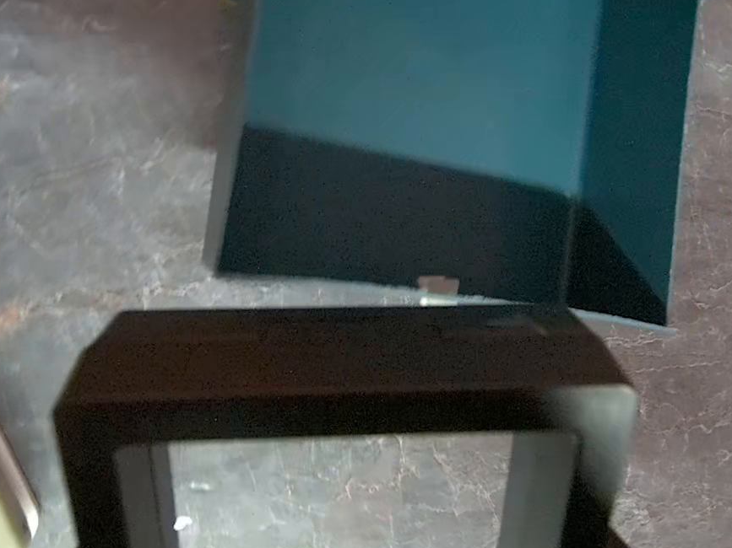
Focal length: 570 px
- Estimate the camera's range to pixel (x=493, y=163). [mm] A rough figure will do. Digits only.
= 272
- Estimate the camera's range to pixel (x=239, y=389). [mm] A rough figure will do. Digits only.
= 63
- Estimate the camera's range to pixel (x=431, y=542). [mm] A rough figure will do. Digits only.
= 348
- Estimate the camera's range to pixel (x=21, y=421). [mm] A rough figure will do. Digits only.
= 266
- Estimate the camera's range to pixel (x=50, y=82). [mm] A rough figure will do. Digits only.
= 266
- Estimate the camera's range to pixel (x=17, y=5). [mm] A rough figure will do. Digits only.
= 260
